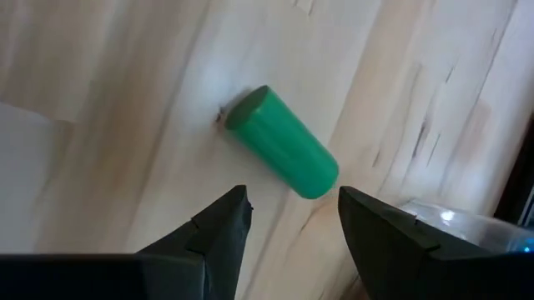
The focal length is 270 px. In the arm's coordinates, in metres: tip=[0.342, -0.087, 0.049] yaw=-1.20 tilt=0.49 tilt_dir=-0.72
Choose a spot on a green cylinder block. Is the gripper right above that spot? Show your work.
Green cylinder block: at (282, 156)
Spot straight below the gripper: (251, 172)
Error right in the image ≈ 0.005 m
Error up in the image ≈ 0.014 m
Image right, in the arm's axes = (cos(yaw), sin(yaw)) = (cos(-1.20), sin(-1.20)) = (0.362, -0.932)
Image up, in the arm's axes = (-sin(yaw), cos(yaw)) = (0.932, 0.362)
Move = error right · image right + error up · image up = 0.005 · (0.362, -0.932) + 0.014 · (0.932, 0.362) = (0.015, 0.000) m
Target = tip + move = (0.342, -0.087) + (0.015, 0.000) = (0.357, -0.087) m
Length of the move = √(0.015² + 0.000²) = 0.015 m
Lined up (within 0.02 m)? 0.015 < 0.02, so yes
